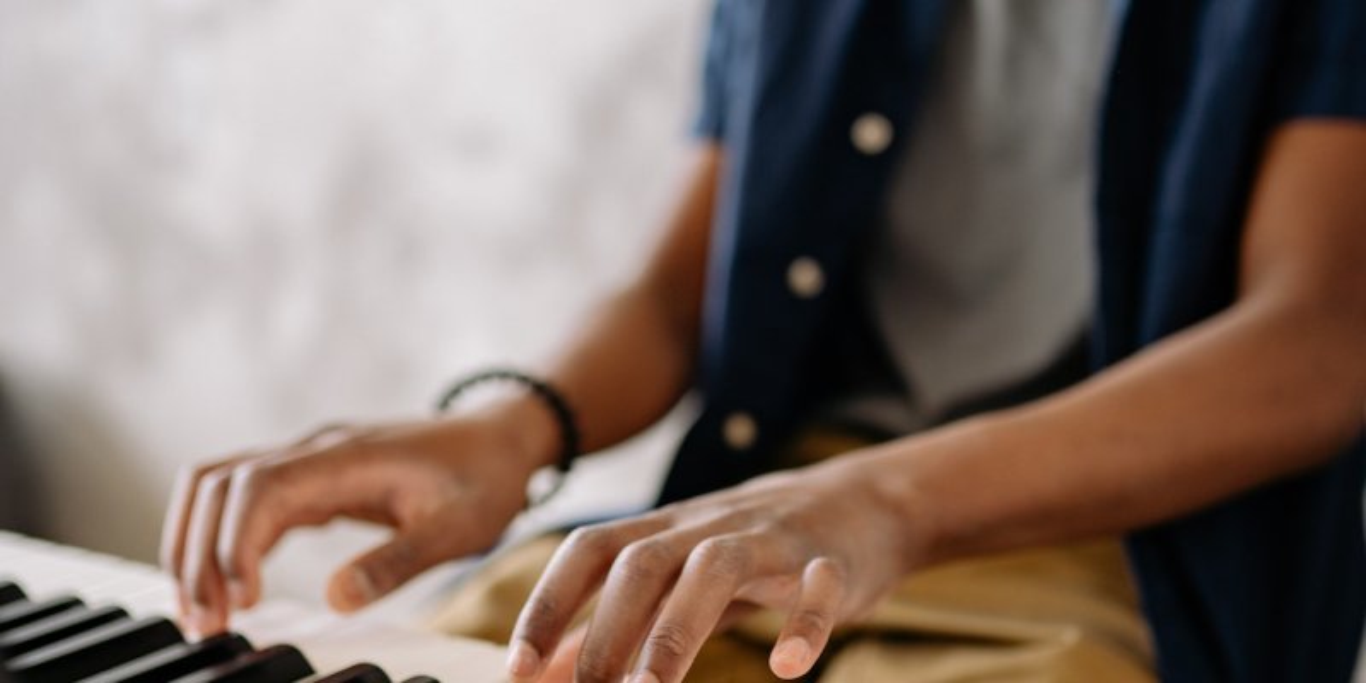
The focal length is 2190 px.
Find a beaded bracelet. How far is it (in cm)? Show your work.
Location: (548, 402)
Edge pixels: (477, 373), (572, 460)
Size in the image = sqrt((572 - 477)**2 + (460 - 373)**2) = 129 px
Actual size ~ 6.0 cm
Distance = focal length * actual size / size in the image = 2190 * 6.0 / 129 = 101.9 cm
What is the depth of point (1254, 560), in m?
0.906
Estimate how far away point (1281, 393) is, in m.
0.853
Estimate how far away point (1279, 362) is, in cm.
85.3
